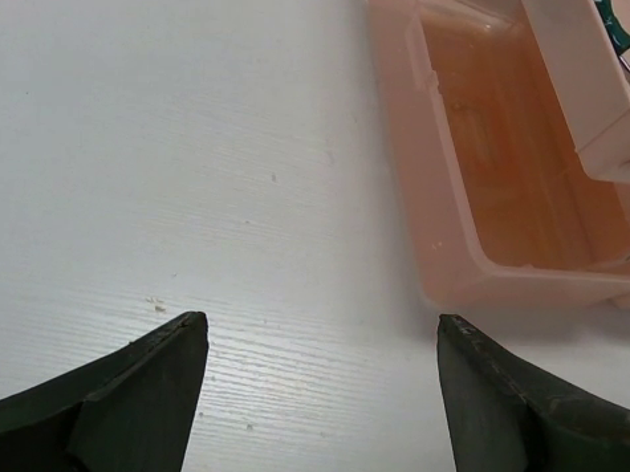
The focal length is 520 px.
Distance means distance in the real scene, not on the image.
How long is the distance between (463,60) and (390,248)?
0.298m

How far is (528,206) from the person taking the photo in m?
0.553

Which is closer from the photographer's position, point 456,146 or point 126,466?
point 126,466

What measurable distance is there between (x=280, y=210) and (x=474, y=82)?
318 mm

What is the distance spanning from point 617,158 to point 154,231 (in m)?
0.317

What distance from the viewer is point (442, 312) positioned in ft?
1.491

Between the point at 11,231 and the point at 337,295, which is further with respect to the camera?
the point at 337,295

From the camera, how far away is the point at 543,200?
1.849ft

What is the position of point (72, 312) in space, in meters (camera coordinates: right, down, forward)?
(-0.164, 0.052, 0.356)

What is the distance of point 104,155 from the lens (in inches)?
16.46

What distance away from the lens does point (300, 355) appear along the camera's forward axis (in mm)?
393

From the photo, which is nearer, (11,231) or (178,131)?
(11,231)

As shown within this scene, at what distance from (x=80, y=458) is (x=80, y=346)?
0.977ft

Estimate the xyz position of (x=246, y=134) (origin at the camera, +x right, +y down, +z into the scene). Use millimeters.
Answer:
(-61, -90, 473)

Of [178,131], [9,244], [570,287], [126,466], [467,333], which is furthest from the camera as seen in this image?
[178,131]

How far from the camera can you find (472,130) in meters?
0.577

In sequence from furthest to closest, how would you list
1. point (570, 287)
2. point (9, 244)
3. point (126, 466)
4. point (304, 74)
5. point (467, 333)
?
point (304, 74)
point (570, 287)
point (9, 244)
point (467, 333)
point (126, 466)

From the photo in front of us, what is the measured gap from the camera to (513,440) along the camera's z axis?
80 millimetres

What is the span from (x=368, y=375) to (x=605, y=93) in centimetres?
25.4

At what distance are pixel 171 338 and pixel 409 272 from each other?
14.23 inches

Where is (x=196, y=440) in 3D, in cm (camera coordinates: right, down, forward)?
(-7.9, 13.7, 34.3)

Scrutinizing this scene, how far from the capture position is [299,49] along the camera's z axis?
54.5cm

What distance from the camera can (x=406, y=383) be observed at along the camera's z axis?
41.1 cm
